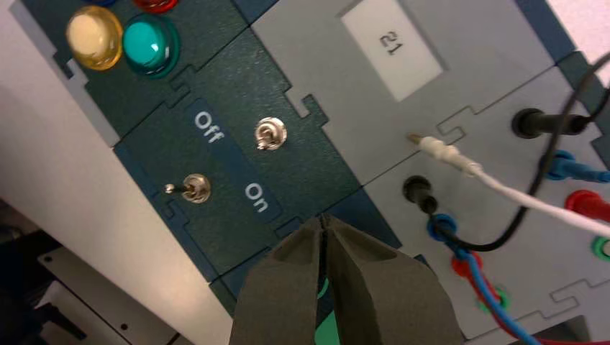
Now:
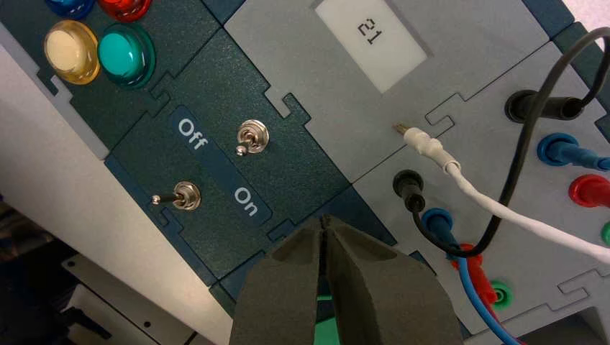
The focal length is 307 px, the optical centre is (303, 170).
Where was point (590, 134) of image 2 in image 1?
[586, 153]
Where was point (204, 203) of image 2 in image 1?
[214, 196]
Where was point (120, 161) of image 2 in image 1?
[130, 149]
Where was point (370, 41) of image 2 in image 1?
[390, 52]
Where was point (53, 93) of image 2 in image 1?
[68, 76]
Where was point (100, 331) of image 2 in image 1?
[75, 331]
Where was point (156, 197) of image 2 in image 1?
[170, 185]
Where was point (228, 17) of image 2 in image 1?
[256, 18]
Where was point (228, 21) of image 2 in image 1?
[256, 21]
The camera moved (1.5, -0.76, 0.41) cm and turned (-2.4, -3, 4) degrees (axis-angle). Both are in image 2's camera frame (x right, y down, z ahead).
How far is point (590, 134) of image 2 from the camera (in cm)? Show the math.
Match in image 1: (586, 153)
Lens distortion: small
With the camera's turn undone = (586, 153) rotated by (2.4, 3, -4) degrees = (616, 117)
Disparity in x = 616 − 590 = 26 px
Pixels from centre = 616 − 303 = 313 px
Depth = (focal length × move right − pixels from centre × move ahead) ÷ disparity = (307 × 1.5 − 313 × 0.41) ÷ 26 = (460.5 − 128.33) ÷ 26 = 332.17 ÷ 26 = 12.8 cm
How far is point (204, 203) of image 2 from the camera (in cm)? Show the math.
Match in image 1: (214, 196)
Lens distortion: small
With the camera's turn undone = (214, 196) rotated by (2.4, 3, -4) degrees = (233, 188)
Disparity in x = 233 − 204 = 29 px
Pixels from centre = 233 − 303 = -70 px
Depth = (focal length × move right − pixels from centre × move ahead) ÷ disparity = (307 × 1.5 − (-70) × 0.41) ÷ 29 = (460.5 − (-28.7)) ÷ 29 = 489.2 ÷ 29 = 16.9 cm
